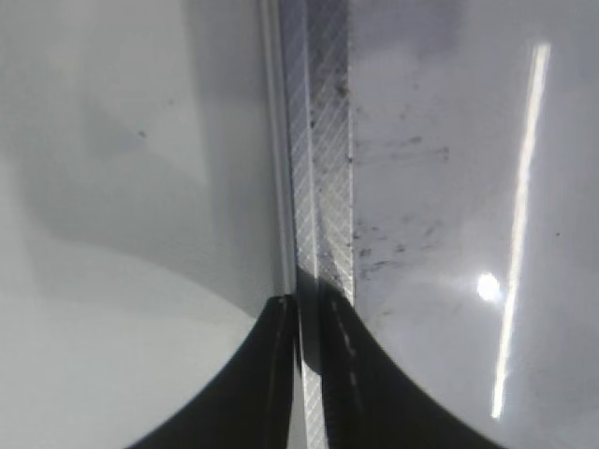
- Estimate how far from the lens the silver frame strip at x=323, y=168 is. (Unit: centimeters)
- 10.7 cm
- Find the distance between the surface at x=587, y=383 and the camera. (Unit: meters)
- 0.166 m
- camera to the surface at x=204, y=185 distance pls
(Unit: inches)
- 4.4 in
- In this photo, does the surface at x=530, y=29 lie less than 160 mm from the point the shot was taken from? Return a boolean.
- True
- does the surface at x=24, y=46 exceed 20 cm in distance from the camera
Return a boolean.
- False
